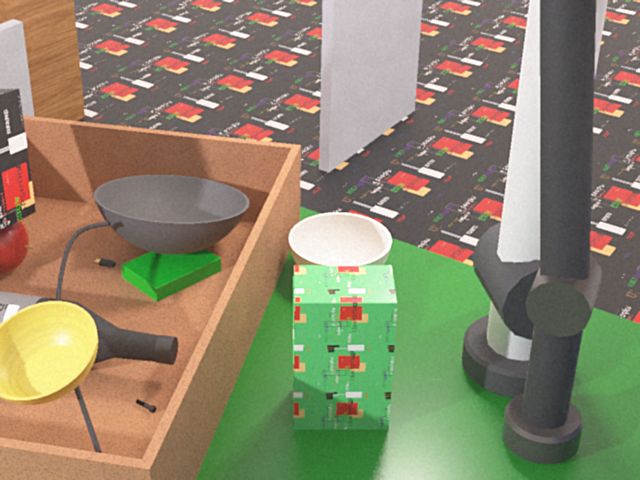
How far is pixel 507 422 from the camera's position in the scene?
1110mm

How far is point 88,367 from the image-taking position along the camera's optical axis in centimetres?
102.9

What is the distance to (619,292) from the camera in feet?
9.09

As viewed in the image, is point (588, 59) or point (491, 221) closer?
point (588, 59)

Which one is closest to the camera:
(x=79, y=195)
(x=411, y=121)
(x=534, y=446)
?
(x=534, y=446)

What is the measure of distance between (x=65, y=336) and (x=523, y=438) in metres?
0.46

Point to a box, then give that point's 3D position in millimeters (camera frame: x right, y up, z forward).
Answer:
(343, 347), at (23, -104, 1086)

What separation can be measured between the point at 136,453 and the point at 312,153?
7.630 feet

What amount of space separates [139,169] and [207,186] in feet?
0.32

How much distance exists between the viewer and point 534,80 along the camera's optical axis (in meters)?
1.03

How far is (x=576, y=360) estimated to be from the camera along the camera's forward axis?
3.496 ft

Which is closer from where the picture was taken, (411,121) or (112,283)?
(112,283)

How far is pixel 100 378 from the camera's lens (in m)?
1.20

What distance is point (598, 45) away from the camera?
40.10 inches

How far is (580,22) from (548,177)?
14.2 cm

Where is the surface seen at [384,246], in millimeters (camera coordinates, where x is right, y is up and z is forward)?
(79, -8, 1373)

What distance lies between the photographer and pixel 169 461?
3.199 feet

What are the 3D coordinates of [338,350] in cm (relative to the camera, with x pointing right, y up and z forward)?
(1.8, -10.7, 108.8)
